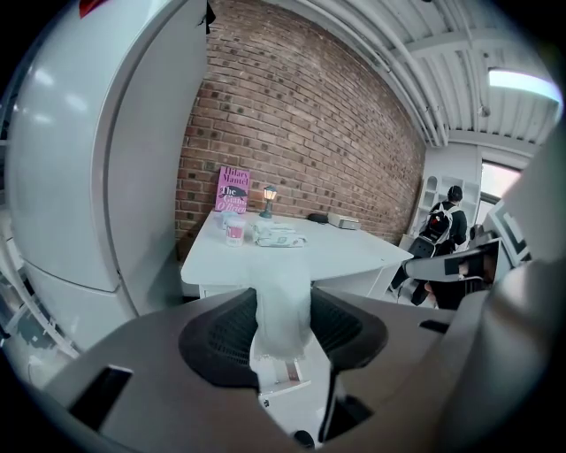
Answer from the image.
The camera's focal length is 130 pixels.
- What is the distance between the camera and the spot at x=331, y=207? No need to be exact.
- Estimated at 106 cm.
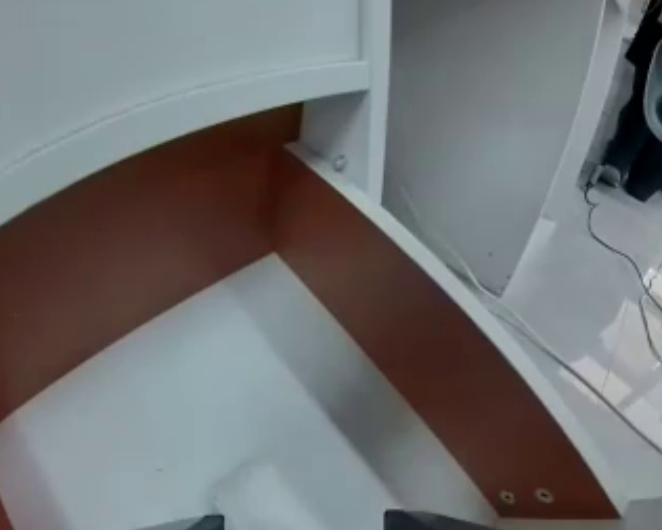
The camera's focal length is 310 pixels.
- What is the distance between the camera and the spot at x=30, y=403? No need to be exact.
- Estimated at 15 cm.
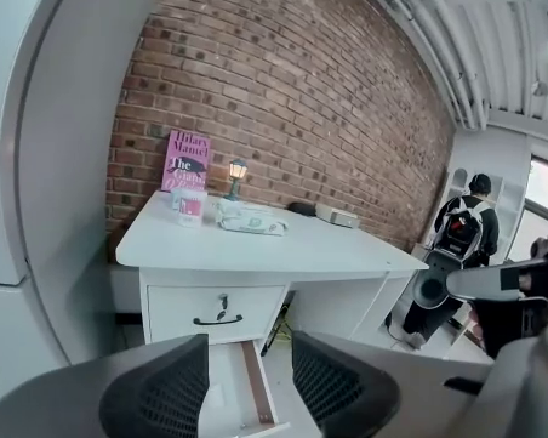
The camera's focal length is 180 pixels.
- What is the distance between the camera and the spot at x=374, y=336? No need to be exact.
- Estimated at 117 cm.
